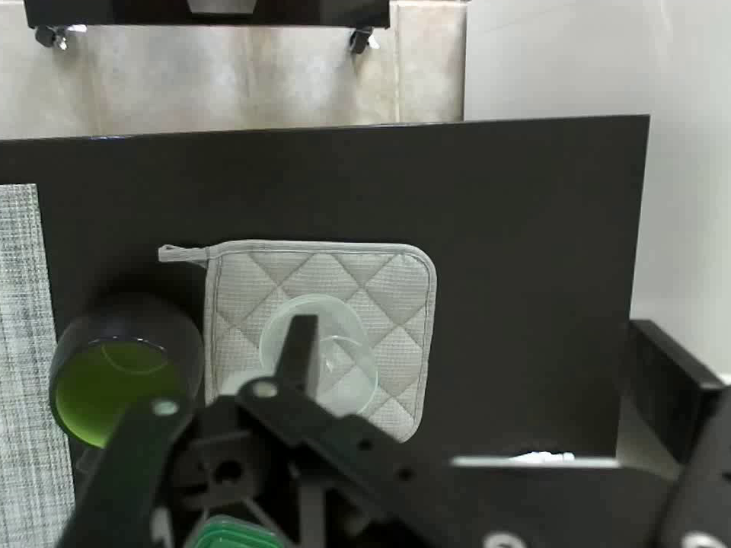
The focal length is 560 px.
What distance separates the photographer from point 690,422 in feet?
0.416

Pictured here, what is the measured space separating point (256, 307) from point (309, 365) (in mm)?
365

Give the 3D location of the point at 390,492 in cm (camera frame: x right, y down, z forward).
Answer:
(0.4, 3.1, 8.0)

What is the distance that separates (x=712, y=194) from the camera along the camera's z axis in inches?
22.66

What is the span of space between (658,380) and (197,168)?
1.269 ft

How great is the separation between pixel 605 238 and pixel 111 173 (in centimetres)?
45.5

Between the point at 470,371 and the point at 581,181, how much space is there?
21.2cm

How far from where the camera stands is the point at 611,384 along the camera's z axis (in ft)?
2.004

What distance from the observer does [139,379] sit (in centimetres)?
46.6

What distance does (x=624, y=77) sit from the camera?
21.43 inches

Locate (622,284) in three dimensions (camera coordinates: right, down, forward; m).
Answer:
(0.264, 0.011, 0.578)

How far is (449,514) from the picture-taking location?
0.241 ft

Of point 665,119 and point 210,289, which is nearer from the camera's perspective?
point 210,289

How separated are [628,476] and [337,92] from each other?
0.957m

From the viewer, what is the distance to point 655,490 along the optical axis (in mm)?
89

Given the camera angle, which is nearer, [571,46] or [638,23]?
[638,23]

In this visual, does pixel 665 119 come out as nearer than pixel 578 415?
Yes

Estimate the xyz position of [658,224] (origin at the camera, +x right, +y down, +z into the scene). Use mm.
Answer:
(299, -50, 574)

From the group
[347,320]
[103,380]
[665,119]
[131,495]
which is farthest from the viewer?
[665,119]

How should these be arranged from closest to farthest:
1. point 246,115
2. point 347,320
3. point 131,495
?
point 131,495 → point 347,320 → point 246,115

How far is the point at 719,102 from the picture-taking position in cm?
54.9

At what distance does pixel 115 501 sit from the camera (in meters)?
0.084

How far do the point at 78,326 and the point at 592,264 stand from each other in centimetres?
46.3
